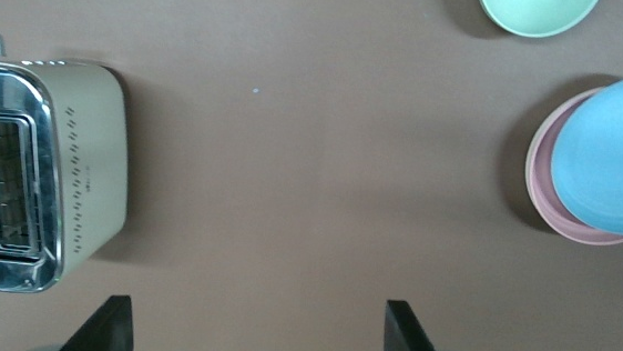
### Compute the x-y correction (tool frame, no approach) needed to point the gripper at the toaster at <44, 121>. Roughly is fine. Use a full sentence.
The gripper is lined up with the toaster once it moves 230 mm left and 77 mm up.

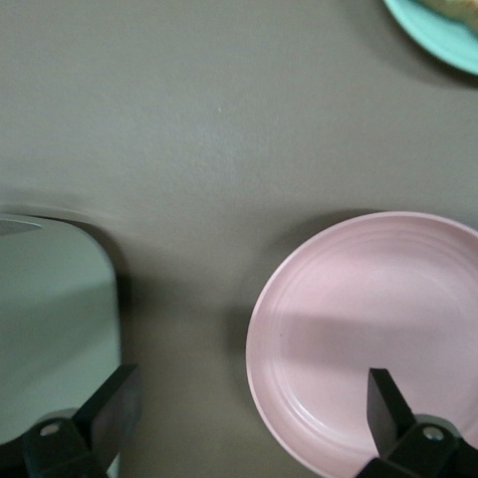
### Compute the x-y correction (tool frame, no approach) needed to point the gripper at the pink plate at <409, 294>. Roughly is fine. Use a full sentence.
The gripper is lined up with the pink plate at <409, 294> once it moves 103 mm right and 16 mm up.

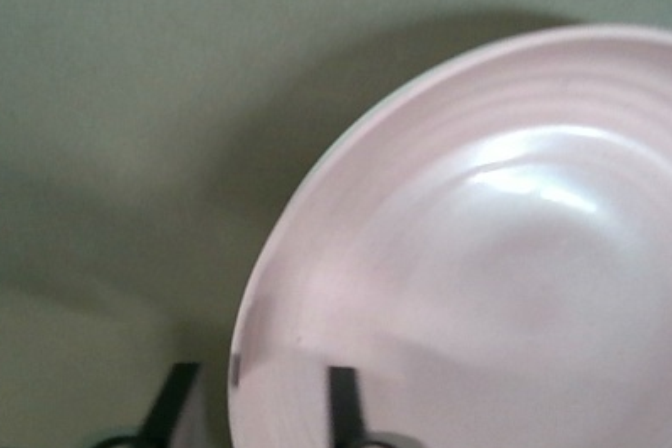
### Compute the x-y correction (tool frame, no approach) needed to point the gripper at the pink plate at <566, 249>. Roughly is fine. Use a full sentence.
The gripper is lined up with the pink plate once it moves 92 mm right and 37 mm up.

